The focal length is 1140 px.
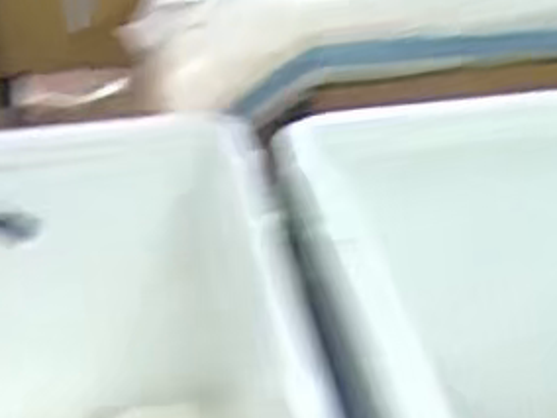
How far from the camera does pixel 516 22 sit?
58.89 inches

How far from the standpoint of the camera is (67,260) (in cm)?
75.5

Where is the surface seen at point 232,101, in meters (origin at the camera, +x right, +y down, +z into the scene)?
(-0.058, -0.137, 1.478)

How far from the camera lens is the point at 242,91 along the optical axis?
4.832 feet

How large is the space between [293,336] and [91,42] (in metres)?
1.57

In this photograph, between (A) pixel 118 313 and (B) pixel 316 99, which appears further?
(B) pixel 316 99

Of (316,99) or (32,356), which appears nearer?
(32,356)

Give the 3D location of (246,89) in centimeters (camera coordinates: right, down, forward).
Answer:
(-4.1, -15.2, 147.6)

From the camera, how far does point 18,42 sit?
1.99 metres

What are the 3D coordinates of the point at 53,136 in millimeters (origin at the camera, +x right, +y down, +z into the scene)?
(-142, -45, 737)

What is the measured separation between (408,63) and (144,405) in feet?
2.74

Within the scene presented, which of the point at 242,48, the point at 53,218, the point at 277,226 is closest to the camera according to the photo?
the point at 277,226

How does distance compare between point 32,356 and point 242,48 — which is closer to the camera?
point 32,356

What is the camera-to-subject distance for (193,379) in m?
0.78

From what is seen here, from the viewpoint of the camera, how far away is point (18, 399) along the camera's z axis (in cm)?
76.4

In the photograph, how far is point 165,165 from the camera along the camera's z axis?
751 mm

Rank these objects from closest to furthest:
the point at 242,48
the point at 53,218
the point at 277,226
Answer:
the point at 277,226 < the point at 53,218 < the point at 242,48

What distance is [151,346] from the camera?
0.78 metres

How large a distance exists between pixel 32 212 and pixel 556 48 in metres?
0.97

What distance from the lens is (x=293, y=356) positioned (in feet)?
1.76

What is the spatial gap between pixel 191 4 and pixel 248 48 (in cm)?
18.0

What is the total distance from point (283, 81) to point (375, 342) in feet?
3.18

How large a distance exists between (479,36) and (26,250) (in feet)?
2.96
